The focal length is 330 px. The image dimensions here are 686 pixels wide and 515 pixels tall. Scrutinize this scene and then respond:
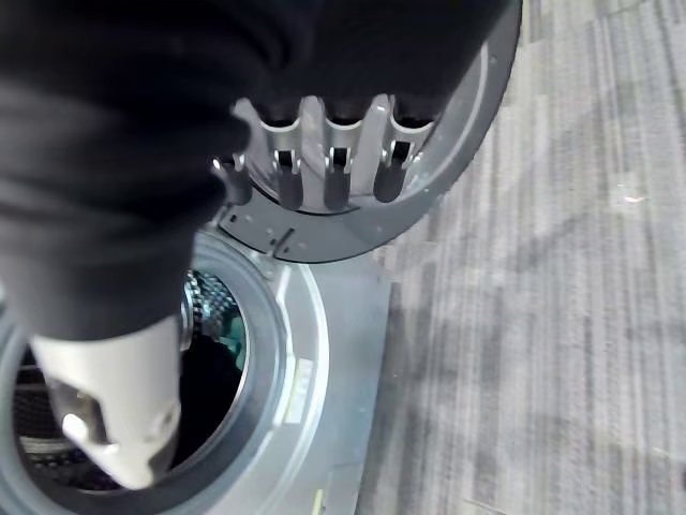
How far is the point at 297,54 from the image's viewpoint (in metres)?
0.07

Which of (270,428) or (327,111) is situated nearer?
(327,111)

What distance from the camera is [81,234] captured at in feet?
0.20

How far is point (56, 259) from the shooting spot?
0.06m

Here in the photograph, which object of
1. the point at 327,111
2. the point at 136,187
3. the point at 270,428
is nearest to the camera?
the point at 136,187

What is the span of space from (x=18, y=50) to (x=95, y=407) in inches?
3.50

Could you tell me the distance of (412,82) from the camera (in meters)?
0.08

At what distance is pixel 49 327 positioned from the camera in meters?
0.08

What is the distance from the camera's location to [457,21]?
0.235ft

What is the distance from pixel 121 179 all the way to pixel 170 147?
10 millimetres

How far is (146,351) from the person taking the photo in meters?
0.09

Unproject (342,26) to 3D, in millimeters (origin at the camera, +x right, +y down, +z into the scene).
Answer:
(1, -49, 66)

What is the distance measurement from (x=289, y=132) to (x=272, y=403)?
464mm

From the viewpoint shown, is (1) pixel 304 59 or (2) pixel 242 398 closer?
(1) pixel 304 59

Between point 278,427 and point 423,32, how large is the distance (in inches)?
21.60

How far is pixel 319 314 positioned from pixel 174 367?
48.5 centimetres

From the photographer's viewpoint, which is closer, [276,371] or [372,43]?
[372,43]

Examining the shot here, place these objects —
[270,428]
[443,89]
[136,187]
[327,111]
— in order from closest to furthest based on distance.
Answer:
[136,187] → [443,89] → [327,111] → [270,428]

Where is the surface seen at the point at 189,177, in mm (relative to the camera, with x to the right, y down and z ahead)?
(-29, -20, 67)

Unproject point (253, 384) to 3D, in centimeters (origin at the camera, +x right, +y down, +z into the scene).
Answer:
(-13.6, 17.8, 55.5)

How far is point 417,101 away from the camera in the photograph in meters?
0.10

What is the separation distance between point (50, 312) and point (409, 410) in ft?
2.35

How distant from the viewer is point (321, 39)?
0.216ft
